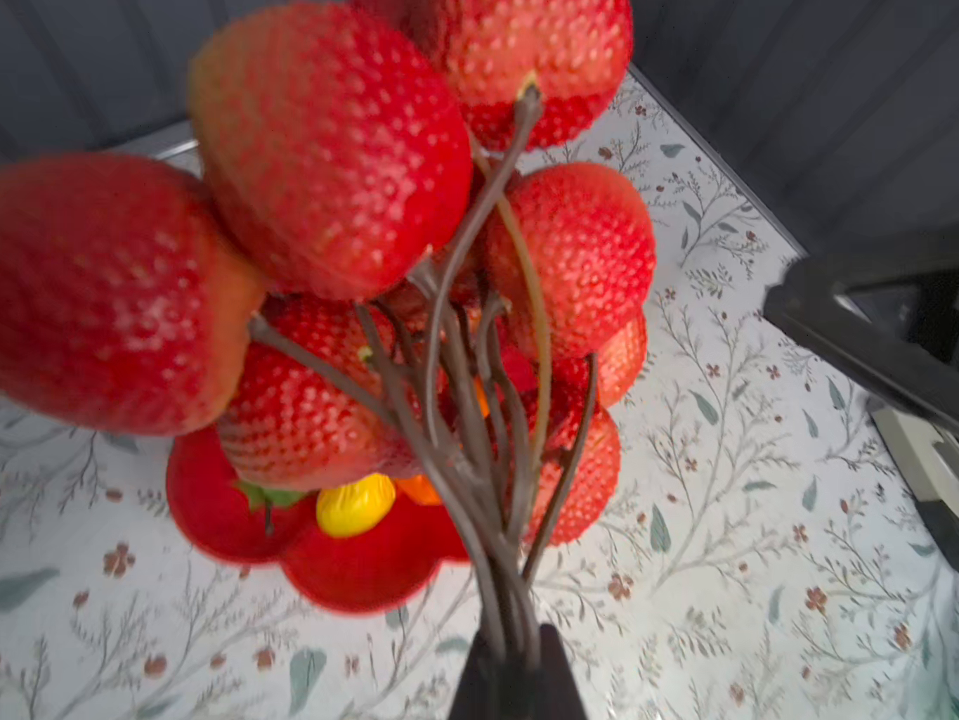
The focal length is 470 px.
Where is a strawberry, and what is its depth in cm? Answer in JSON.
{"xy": [93, 292], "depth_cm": 6.2}
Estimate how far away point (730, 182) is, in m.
0.507
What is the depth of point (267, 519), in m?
0.271
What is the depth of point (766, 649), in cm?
34.5
